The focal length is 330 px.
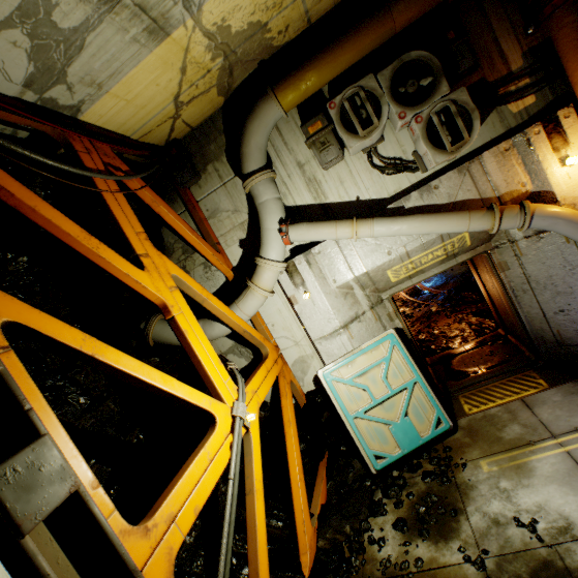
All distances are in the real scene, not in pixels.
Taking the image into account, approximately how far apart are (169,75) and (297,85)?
6.32 feet

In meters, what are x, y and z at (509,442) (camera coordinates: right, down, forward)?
(3.37, 2.35, 5.01)

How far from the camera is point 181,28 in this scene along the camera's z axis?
4138mm

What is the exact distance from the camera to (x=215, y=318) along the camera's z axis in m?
6.21

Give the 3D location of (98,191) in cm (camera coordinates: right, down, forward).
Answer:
(-248, -126, 435)

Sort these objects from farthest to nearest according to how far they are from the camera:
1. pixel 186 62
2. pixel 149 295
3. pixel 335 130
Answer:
pixel 335 130 → pixel 186 62 → pixel 149 295

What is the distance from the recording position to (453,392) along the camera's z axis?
22.0 feet

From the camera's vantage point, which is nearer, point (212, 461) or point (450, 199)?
point (212, 461)

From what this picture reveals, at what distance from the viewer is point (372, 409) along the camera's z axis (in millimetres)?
5819

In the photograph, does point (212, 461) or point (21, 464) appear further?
point (212, 461)

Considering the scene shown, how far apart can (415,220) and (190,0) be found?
412cm

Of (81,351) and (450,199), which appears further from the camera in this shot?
(450,199)

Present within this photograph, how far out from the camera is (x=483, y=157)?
527 centimetres

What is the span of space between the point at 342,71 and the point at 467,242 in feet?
11.6

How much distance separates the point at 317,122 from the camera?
18.4 feet

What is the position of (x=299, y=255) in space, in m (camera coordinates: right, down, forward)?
(0.19, -0.60, 6.09)

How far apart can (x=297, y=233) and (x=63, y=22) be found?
3826 mm

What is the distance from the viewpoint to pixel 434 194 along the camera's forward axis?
5520mm

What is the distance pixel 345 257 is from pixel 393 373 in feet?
7.38

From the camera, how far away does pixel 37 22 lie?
3206 mm

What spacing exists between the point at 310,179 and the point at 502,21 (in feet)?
12.0

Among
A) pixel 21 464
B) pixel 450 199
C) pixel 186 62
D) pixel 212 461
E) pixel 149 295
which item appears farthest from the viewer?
pixel 450 199

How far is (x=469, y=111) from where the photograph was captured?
16.1 feet
